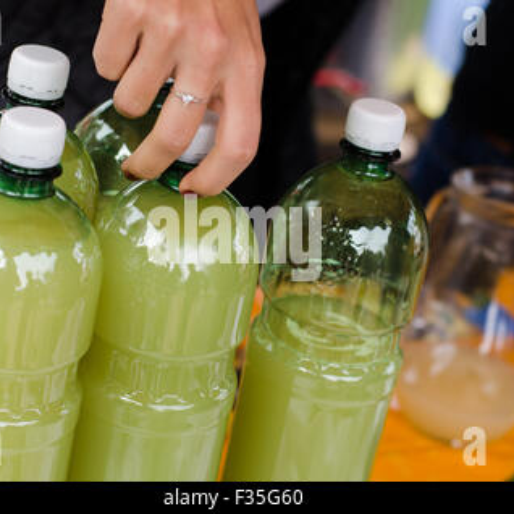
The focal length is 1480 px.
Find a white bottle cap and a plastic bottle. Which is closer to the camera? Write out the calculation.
White bottle cap: at (31, 138), depth: about 69.0 cm
Plastic bottle: at (332, 312), depth: about 85.6 cm
Compare the depths: 69.0 < 85.6
Answer: white bottle cap
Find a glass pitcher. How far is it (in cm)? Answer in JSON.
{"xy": [482, 304], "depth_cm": 106.8}
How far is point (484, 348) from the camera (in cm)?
107.3
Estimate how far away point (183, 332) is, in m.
0.762
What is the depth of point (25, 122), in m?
0.695
